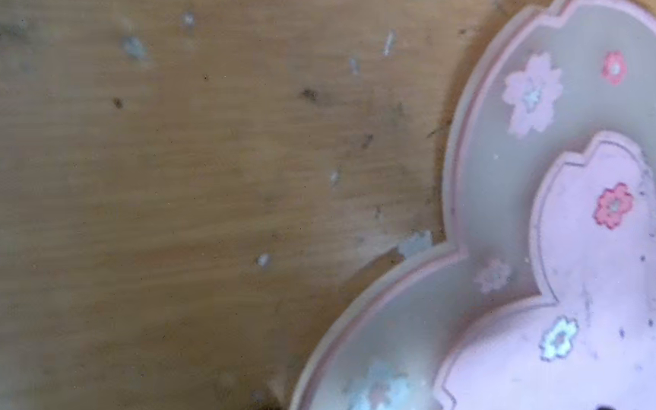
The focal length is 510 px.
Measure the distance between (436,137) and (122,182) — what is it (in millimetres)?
51

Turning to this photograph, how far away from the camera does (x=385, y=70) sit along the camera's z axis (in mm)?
85

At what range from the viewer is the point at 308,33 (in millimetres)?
80

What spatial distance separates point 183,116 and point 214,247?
0.068 feet

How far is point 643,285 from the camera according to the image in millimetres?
117

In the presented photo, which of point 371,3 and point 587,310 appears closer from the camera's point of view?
point 371,3

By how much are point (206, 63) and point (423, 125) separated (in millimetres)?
38

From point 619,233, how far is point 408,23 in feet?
0.228

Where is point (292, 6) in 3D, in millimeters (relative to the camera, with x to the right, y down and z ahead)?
(-5, -29, 78)

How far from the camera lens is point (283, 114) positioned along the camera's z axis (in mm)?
83

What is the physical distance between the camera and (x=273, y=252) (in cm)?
9.1

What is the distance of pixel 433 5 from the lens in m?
0.083

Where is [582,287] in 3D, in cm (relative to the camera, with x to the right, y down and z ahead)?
(5.8, 1.8, 11.2)

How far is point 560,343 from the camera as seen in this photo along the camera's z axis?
0.377ft

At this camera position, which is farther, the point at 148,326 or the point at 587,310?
the point at 587,310

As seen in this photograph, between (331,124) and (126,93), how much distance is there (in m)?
0.030

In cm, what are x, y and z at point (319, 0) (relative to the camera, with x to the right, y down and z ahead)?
(-0.1, -3.0, 7.9)

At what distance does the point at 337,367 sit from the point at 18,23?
0.238 ft

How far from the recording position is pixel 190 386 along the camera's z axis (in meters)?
0.095

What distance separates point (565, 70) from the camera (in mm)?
93
